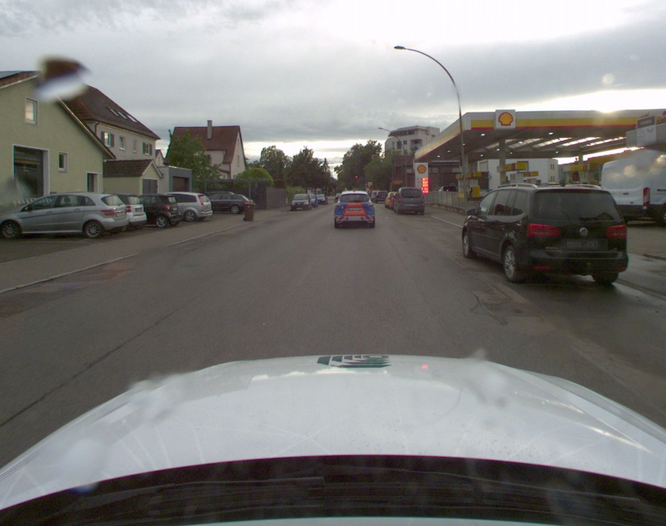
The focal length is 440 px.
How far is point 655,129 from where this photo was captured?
20923mm

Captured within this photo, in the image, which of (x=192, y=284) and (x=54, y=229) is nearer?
(x=192, y=284)

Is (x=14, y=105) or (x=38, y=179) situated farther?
(x=38, y=179)

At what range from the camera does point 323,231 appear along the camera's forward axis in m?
17.2

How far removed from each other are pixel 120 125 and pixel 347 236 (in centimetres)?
3248

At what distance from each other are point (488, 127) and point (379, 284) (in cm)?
2196

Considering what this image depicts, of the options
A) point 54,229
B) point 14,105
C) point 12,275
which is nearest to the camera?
point 12,275

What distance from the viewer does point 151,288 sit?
7.92 m

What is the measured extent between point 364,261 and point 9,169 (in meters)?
15.4

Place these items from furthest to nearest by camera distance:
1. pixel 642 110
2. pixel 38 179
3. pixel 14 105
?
pixel 642 110, pixel 38 179, pixel 14 105

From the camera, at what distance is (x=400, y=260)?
31.7ft

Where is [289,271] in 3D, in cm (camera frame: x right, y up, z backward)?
(-84, -12, -875)

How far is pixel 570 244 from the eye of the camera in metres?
6.61

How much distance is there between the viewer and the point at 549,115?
25.2 m

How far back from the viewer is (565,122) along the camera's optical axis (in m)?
25.3

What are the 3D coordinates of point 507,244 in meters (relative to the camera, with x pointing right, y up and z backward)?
(3.07, 0.34, -7.67)

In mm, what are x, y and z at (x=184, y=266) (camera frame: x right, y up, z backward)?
(-3395, -33, -10301)

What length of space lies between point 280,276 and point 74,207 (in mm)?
10831

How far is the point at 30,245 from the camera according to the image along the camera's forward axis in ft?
45.7

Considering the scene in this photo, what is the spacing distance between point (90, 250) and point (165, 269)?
4660mm

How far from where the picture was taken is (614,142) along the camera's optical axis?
119 feet

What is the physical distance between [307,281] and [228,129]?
55.4m

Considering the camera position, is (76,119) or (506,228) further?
(76,119)
